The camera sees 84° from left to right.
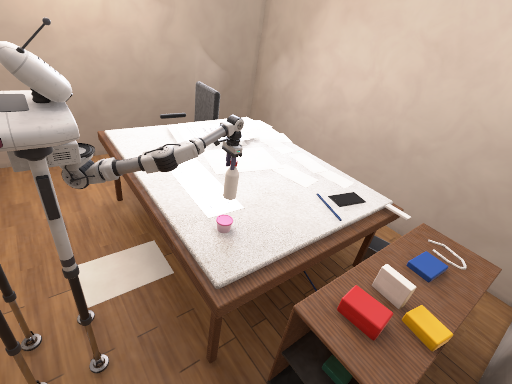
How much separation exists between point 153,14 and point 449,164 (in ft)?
11.286

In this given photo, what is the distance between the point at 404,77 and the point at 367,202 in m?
1.449

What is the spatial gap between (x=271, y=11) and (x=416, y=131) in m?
2.556

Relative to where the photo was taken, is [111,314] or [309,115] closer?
[111,314]

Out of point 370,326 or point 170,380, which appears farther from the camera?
point 170,380

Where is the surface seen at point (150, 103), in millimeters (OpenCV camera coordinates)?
(-1358, -1139, 3645)

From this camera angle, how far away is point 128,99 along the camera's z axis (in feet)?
11.351

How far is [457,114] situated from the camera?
245.0 cm

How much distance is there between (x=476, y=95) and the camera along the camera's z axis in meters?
2.319

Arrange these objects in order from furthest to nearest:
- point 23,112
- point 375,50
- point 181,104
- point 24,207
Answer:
point 181,104 → point 375,50 → point 24,207 → point 23,112

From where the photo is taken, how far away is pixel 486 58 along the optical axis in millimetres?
2219

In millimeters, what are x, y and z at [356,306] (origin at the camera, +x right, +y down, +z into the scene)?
(432, 492, 1216)

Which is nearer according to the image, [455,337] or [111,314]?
[111,314]

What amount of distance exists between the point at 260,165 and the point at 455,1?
2.058 meters

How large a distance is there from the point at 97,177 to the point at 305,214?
1.223m

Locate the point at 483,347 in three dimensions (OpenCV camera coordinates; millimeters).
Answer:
(1667, 1139, 2075)

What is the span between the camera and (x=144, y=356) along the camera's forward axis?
167.7 cm

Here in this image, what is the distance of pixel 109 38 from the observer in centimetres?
303.4

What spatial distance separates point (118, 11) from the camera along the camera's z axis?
2964 millimetres

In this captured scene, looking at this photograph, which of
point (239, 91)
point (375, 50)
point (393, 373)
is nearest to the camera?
point (393, 373)

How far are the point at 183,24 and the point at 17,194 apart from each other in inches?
101.49

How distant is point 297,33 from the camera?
3593mm

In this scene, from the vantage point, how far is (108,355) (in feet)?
5.420
